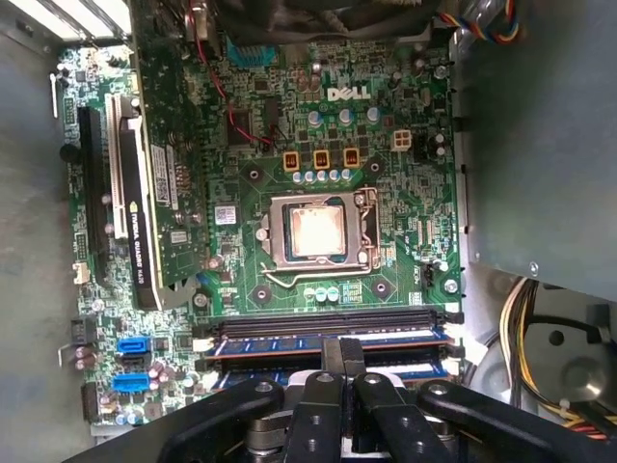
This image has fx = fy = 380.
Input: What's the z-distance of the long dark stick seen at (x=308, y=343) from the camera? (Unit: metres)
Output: 0.215 metres
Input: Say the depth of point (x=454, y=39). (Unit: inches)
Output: 9.4 inches
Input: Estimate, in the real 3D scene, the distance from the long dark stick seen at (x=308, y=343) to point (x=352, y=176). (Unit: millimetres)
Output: 103 millimetres
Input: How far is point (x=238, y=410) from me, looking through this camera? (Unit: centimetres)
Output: 10.0 centimetres
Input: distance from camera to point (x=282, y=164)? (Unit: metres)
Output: 0.237 metres
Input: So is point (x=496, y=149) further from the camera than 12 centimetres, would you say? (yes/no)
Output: yes
